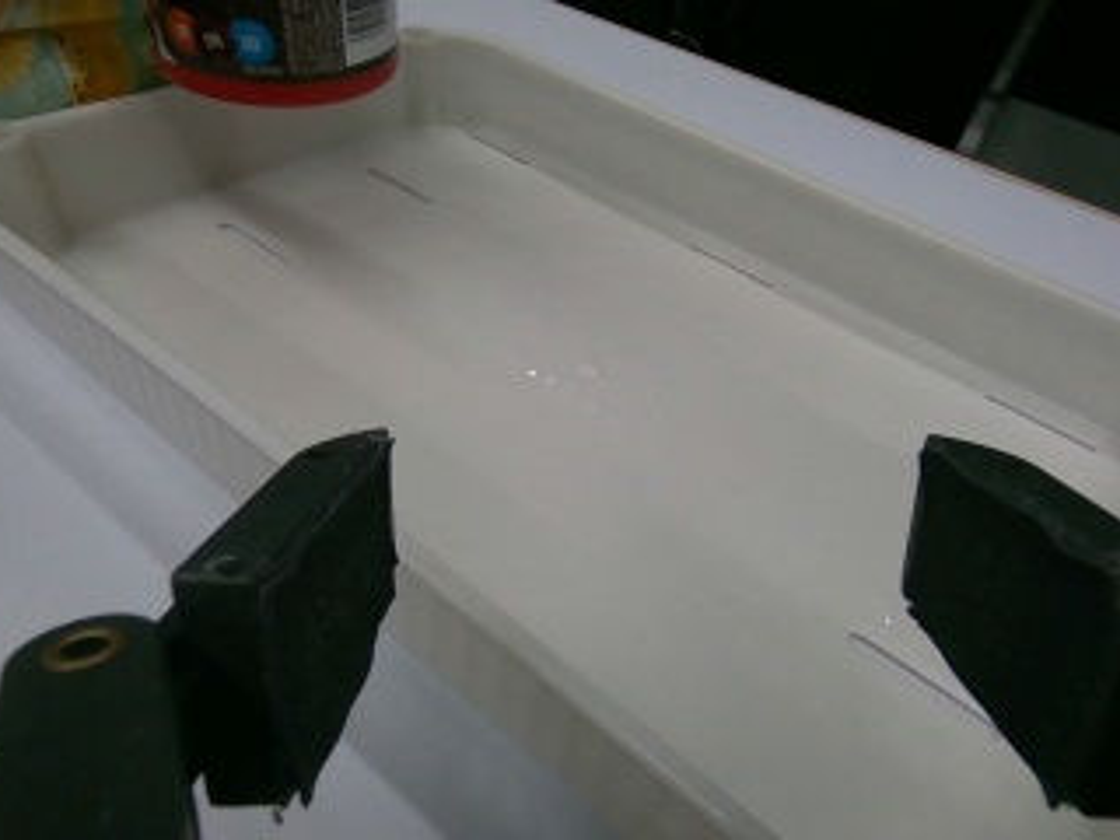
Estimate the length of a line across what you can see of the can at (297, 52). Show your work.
Actual size ≈ 6.3 cm
Opposite edges: (155, 52), (393, 52)
Apparent size = 393 - 155 = 238 px
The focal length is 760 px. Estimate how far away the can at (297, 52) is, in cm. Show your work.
Depth = focal length × actual size / apparent size = 760 × 6.3 / 238 = 20.1 cm
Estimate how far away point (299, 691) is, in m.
0.068
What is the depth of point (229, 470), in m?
0.166
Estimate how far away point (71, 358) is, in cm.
20.4
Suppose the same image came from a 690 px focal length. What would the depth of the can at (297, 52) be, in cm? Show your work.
Depth = focal length × actual size / apparent size = 690 × 6.3 / 238 = 18.3 cm
